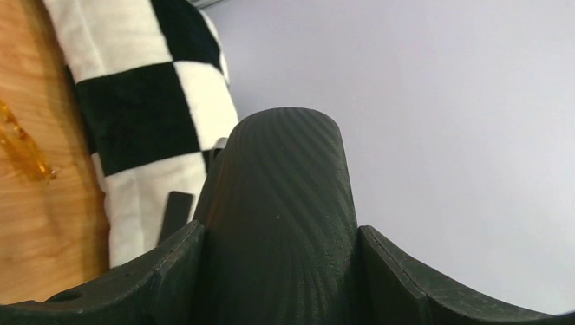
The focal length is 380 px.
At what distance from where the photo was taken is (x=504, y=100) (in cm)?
77.0

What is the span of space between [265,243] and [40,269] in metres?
0.445

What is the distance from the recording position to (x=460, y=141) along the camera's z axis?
2.577ft

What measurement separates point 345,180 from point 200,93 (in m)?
0.518

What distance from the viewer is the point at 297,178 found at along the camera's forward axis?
0.442ft

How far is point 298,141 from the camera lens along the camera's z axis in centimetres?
14.5

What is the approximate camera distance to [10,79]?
19.18 inches

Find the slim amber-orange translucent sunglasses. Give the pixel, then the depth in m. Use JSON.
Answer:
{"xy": [3, 127], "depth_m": 0.437}

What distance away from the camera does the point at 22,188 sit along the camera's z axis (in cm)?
45.2

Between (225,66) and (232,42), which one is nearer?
(225,66)

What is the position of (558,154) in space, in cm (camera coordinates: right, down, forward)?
(54.7, -1.6, 75.1)

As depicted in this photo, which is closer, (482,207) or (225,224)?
(225,224)

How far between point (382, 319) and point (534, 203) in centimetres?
81.6

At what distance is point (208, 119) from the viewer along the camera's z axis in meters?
0.618

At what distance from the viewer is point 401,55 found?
806 millimetres

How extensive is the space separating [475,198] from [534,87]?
0.250m

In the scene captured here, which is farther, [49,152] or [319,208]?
[49,152]

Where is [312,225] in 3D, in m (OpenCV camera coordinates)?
(0.008, 0.021, 0.121)
